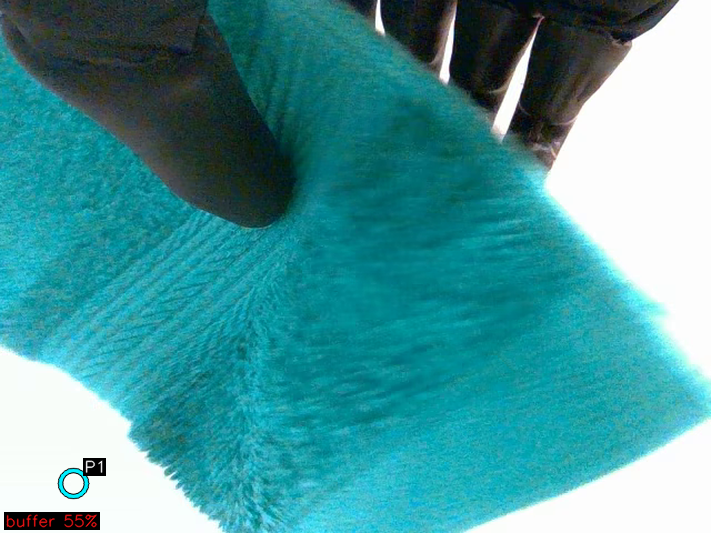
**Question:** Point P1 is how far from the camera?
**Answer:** The camera sees point P1 at a depth of 36.2 cm.

